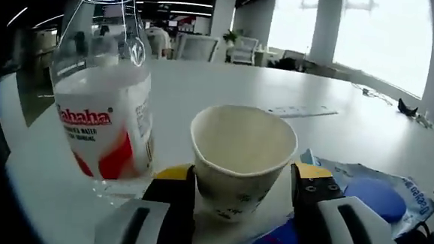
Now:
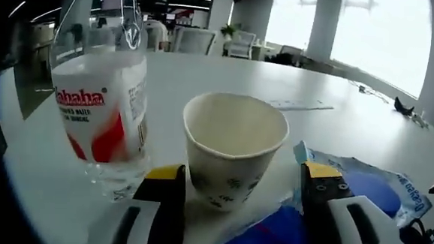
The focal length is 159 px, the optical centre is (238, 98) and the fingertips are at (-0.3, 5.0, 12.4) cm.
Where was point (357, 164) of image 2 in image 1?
[363, 170]
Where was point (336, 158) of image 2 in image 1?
[342, 165]
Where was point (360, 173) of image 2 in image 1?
[366, 179]
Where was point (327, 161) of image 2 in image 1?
[334, 169]
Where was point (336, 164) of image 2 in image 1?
[341, 171]
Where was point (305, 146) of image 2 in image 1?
[311, 155]
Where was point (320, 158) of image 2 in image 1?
[326, 165]
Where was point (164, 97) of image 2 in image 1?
[169, 106]
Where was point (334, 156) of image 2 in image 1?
[340, 163]
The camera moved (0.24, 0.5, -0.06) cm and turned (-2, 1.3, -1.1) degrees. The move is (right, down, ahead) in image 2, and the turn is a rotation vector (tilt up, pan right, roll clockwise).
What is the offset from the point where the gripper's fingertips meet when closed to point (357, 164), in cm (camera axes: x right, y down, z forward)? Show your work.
Same point in image 1: (363, 170)
Lens distortion: too large to triangulate
Depth by eye ~ 16.0 cm
Right of the camera ~ 16.4 cm
Down from the camera ~ 9.0 cm
From the fingertips = (right, down, depth) - fingertips = (16.4, 9.0, 16.0) - (-0.3, 5.0, 12.4) = (16.7, 4.0, 3.6) cm
If I closed now, would that point be between the fingertips? no
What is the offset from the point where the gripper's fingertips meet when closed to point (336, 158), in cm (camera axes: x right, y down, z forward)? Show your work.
Same point in image 1: (342, 165)
Lens distortion: too large to triangulate
Depth by eye ~ 16.7 cm
Right of the camera ~ 12.8 cm
Down from the camera ~ 7.8 cm
From the fingertips = (right, down, depth) - fingertips = (12.8, 7.8, 16.7) - (-0.3, 5.0, 12.4) = (13.1, 2.8, 4.3) cm
If I closed now, would that point be between the fingertips? no
